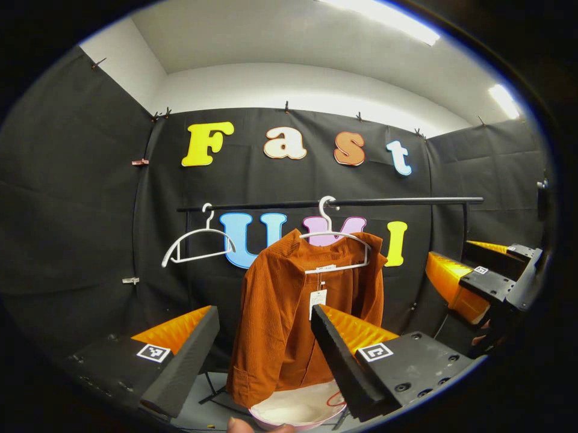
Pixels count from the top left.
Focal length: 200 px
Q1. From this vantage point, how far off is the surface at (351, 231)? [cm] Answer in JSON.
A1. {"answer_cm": 98.4}

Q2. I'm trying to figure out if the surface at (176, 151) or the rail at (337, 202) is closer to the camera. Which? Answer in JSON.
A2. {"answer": "rail at (337, 202)"}

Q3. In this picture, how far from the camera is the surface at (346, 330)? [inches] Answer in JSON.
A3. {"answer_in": 3.8}

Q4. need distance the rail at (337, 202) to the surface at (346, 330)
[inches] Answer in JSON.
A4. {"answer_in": 15.2}

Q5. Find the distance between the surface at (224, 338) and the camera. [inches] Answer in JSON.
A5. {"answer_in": 33.5}

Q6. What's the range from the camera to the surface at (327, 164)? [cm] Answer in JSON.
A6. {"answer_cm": 105.2}

